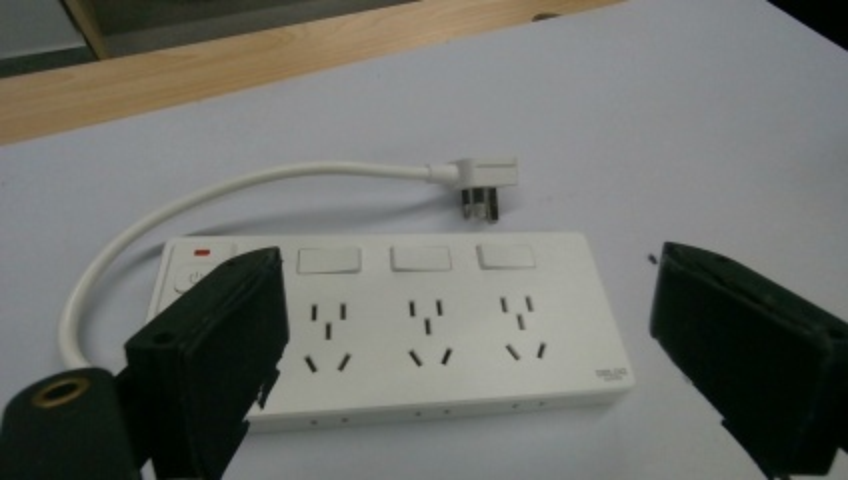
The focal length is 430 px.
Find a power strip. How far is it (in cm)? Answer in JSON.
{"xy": [451, 325], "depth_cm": 19.8}
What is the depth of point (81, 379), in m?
0.061
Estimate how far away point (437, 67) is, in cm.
34.8
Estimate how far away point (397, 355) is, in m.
0.187
